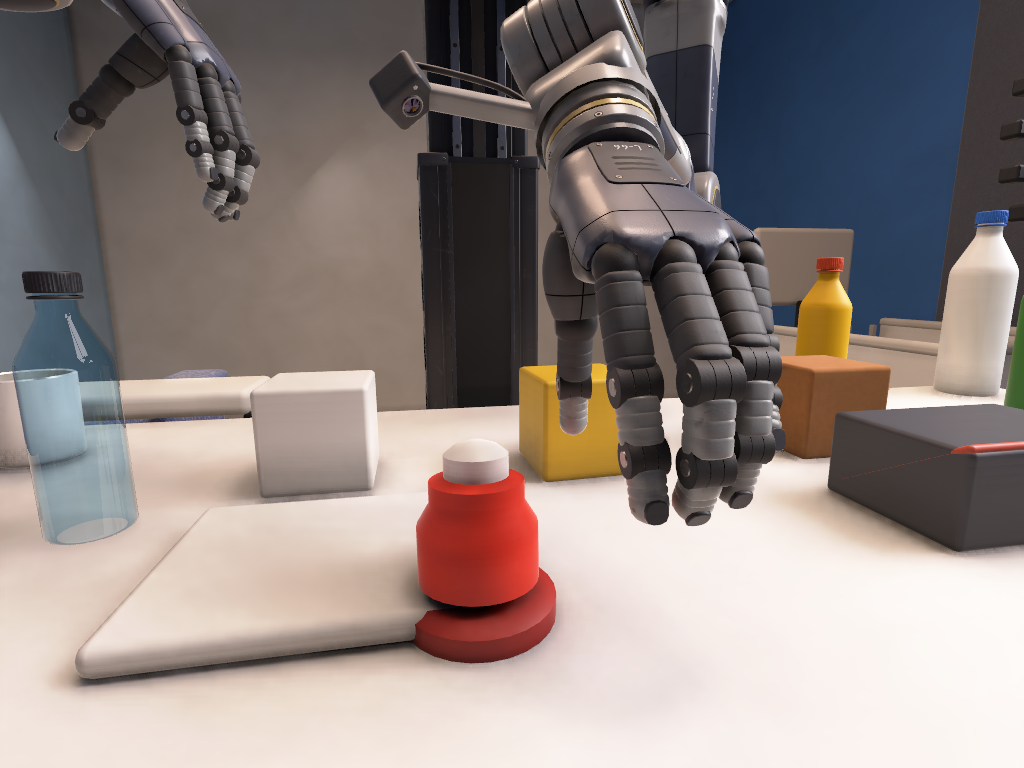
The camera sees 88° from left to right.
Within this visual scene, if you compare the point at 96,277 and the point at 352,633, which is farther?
the point at 96,277

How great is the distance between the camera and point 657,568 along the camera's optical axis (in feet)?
0.943

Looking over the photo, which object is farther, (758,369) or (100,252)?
(100,252)

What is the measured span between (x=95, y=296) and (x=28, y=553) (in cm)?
364.8

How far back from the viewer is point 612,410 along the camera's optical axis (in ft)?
1.350

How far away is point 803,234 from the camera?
2.075 m

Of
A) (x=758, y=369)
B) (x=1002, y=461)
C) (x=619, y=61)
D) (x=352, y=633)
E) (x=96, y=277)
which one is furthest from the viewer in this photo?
(x=96, y=277)

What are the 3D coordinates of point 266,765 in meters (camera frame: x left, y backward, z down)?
(0.079, -0.171, 0.123)

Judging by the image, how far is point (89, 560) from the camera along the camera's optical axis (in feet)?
0.982

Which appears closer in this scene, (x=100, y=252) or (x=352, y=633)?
(x=352, y=633)

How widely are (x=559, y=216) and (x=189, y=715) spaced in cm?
24.2

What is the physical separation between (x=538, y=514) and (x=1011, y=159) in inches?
96.50

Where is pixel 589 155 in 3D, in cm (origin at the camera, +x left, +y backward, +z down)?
(-3.4, -23.6, -10.1)

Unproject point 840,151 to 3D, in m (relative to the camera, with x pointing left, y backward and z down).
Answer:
(-1.655, -2.680, -1.171)

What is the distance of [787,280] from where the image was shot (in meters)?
2.098

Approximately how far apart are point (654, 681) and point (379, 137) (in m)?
3.727

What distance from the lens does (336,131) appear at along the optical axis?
335.1cm

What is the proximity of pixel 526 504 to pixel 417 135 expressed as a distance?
3656 millimetres

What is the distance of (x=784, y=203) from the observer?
121.85 inches

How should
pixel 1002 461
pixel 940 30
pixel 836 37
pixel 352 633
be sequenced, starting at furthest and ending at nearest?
1. pixel 836 37
2. pixel 940 30
3. pixel 1002 461
4. pixel 352 633

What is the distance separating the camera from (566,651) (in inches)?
8.78

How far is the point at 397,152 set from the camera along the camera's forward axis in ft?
11.276

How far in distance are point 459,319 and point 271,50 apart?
3421mm
